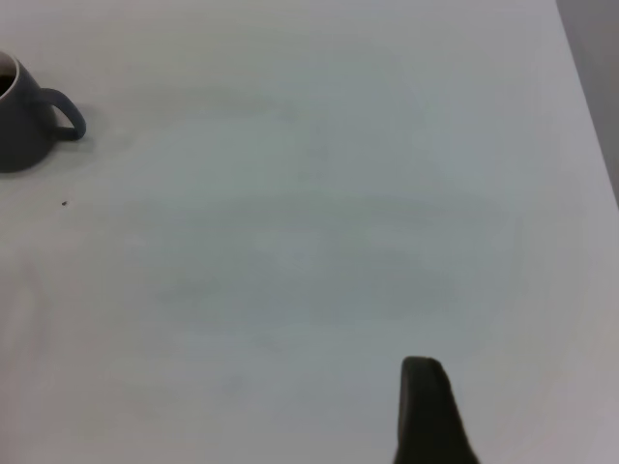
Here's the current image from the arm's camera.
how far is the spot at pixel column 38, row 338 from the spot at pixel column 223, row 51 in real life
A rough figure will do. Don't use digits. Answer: fourteen inches
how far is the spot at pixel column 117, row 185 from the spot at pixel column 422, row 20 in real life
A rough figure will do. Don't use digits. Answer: fifteen inches
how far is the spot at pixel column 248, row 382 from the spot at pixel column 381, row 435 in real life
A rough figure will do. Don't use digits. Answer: four inches
